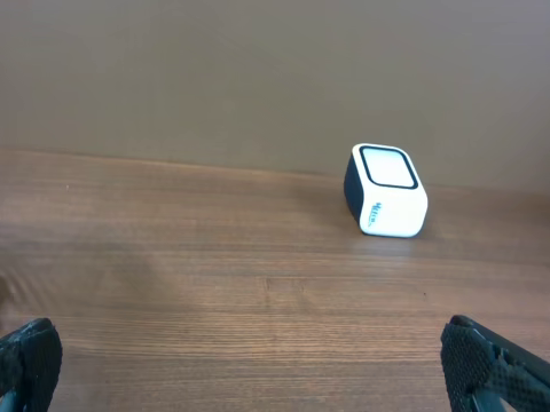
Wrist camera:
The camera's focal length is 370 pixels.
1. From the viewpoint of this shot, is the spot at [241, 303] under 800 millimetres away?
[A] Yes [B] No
A
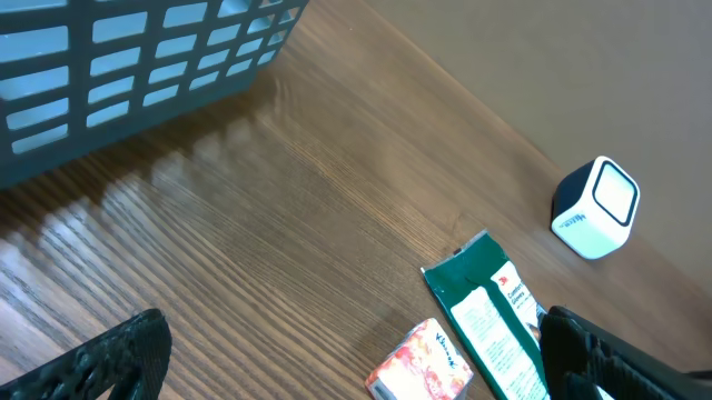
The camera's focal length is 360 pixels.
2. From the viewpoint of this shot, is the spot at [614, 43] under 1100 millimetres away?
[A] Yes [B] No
A
